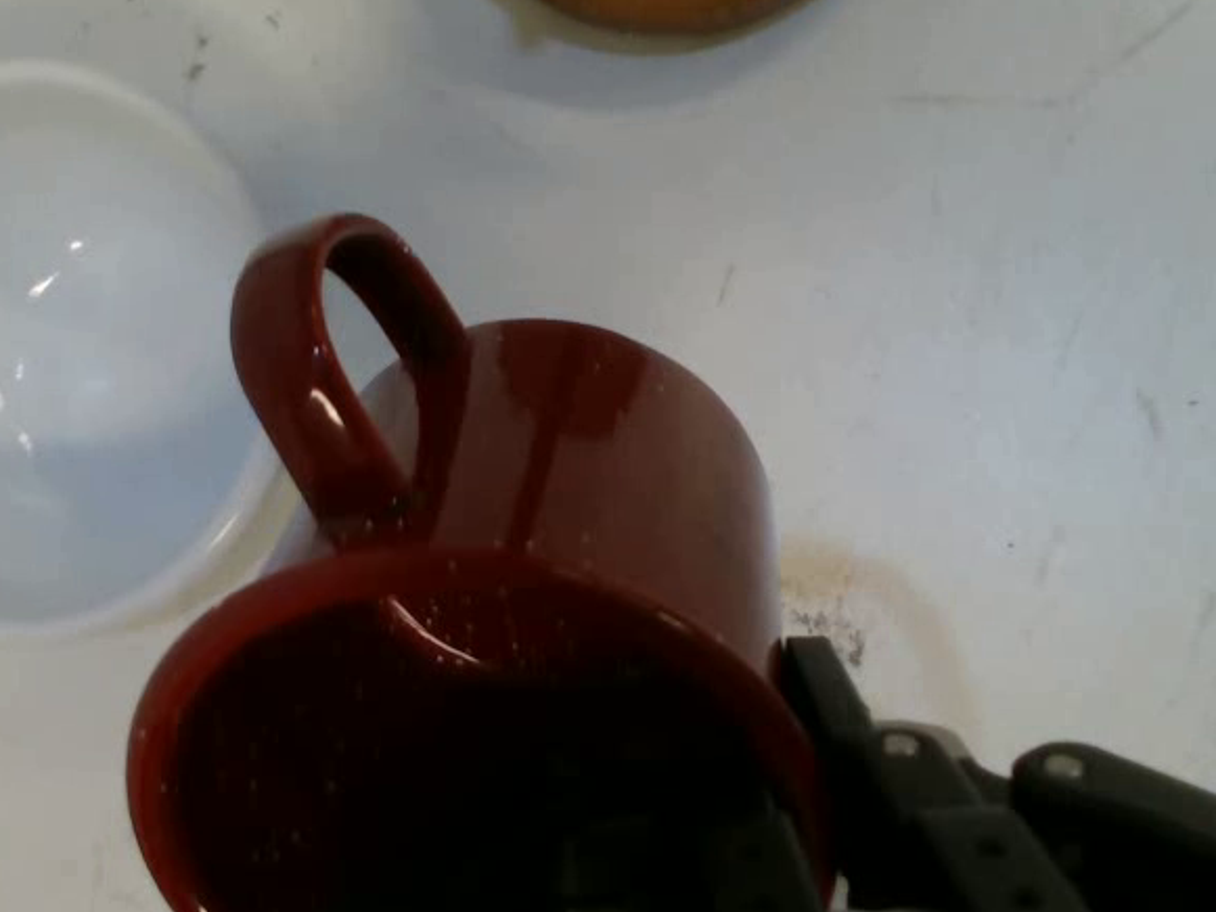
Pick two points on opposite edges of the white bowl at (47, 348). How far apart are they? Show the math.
Real size ≈ 14.2 cm
Edges: (76, 70), (76, 624)
Size in the image = 624 - 70 = 554 px
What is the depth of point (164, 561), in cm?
33.6
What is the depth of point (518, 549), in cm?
12.8
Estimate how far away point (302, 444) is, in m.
0.133
